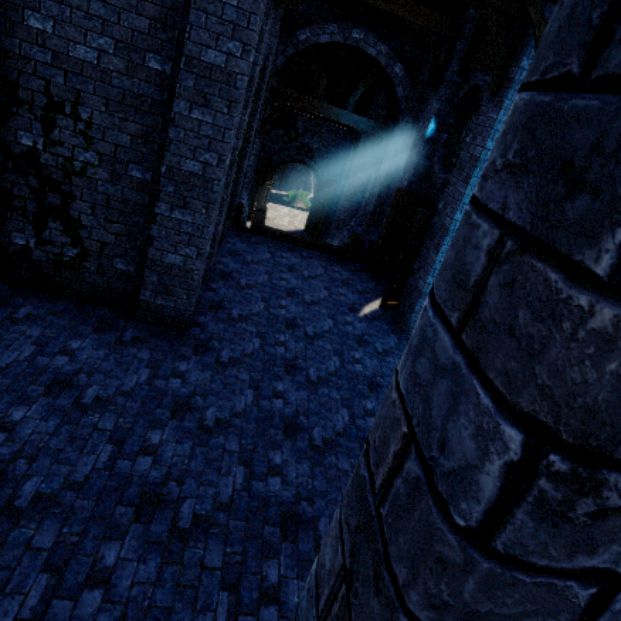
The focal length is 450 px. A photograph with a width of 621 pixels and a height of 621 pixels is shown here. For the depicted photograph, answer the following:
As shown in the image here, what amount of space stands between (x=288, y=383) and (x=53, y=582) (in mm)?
3950

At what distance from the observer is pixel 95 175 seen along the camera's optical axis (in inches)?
272

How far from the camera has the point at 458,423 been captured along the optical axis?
688 millimetres

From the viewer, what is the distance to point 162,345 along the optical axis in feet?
24.2

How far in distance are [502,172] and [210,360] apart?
22.9 feet

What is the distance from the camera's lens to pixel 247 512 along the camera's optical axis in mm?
5143

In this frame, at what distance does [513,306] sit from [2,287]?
8.60 metres

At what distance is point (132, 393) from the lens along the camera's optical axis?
6.26 metres

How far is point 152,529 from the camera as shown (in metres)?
4.69

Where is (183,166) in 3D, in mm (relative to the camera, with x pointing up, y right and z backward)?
(2094, -1805, -6608)

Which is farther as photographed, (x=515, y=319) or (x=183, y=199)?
(x=183, y=199)

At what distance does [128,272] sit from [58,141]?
214 cm

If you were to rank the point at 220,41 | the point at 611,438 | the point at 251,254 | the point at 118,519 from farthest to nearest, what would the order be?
the point at 251,254, the point at 220,41, the point at 118,519, the point at 611,438

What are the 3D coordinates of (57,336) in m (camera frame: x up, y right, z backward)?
(-0.35, -3.60, -6.84)

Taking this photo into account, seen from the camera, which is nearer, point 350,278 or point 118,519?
point 118,519

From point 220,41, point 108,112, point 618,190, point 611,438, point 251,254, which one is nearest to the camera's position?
point 618,190

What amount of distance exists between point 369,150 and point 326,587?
21.6 metres

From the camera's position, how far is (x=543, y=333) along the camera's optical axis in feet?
1.82

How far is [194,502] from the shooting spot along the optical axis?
16.7 ft

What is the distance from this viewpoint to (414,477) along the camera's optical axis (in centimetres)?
79

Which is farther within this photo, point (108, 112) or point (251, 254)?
point (251, 254)

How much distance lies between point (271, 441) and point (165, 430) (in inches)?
53.0

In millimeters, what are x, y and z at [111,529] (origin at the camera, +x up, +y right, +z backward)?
(-2065, -1867, -4587)
